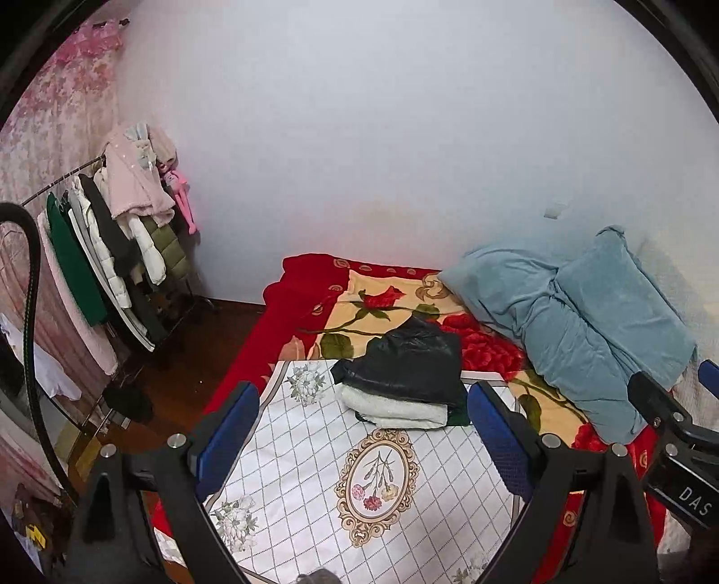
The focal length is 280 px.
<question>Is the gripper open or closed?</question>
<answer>Wide open</answer>
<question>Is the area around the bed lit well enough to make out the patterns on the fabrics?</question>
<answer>Yes, well enough</answer>
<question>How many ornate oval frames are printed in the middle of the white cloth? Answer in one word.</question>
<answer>One</answer>
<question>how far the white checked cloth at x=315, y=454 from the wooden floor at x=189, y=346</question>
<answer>148.7 centimetres</answer>
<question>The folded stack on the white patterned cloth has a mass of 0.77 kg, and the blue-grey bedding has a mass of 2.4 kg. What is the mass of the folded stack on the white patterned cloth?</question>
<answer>The folded stack has a mass of 0.77 kg.</answer>
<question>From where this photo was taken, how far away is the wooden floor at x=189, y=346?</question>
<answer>171.2 centimetres</answer>
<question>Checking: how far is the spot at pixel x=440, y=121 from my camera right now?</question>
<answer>94.5 centimetres</answer>
